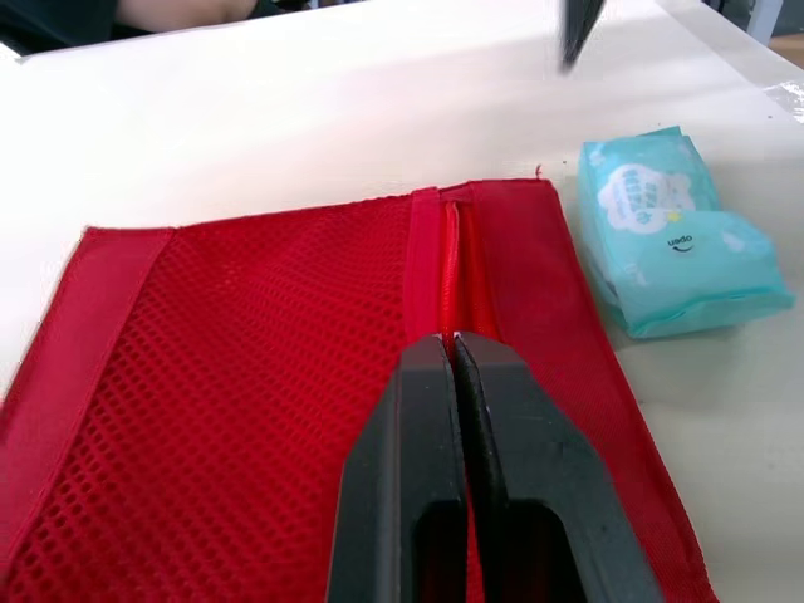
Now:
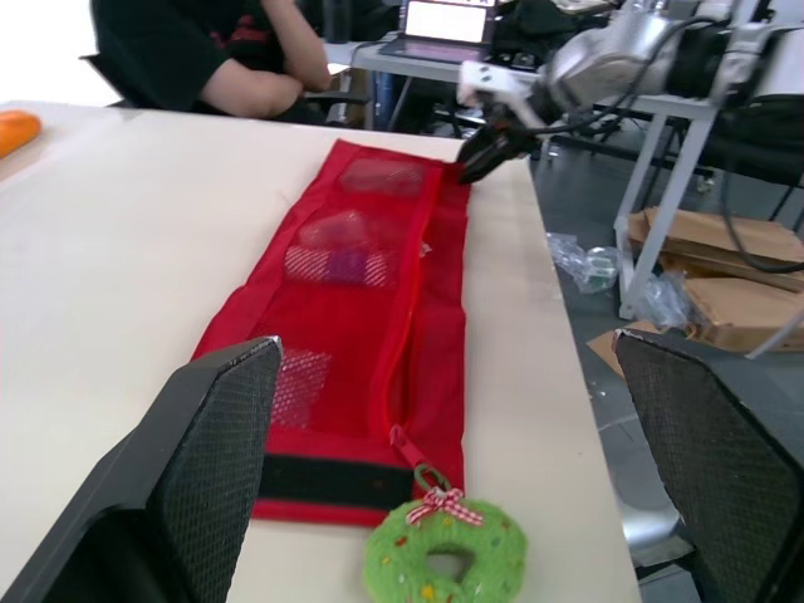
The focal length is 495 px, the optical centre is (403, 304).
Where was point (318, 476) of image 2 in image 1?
out of view
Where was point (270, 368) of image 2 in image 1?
on the gripper
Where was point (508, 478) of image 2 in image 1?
out of view
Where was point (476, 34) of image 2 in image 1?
out of view
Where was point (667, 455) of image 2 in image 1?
on the gripper
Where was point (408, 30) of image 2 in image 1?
out of view
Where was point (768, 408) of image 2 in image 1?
on the gripper
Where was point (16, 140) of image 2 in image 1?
out of view
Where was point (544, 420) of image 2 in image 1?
out of view
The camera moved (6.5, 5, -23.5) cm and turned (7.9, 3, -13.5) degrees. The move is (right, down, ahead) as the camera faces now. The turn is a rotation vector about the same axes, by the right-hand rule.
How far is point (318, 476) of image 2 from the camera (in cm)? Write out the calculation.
Match in image 1: out of view, so can't triangulate
Depth ≈ 26.3 cm
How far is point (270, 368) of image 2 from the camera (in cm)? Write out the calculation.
Match in image 1: it moves with the camera, so can't triangulate
Depth ≈ 9.8 cm
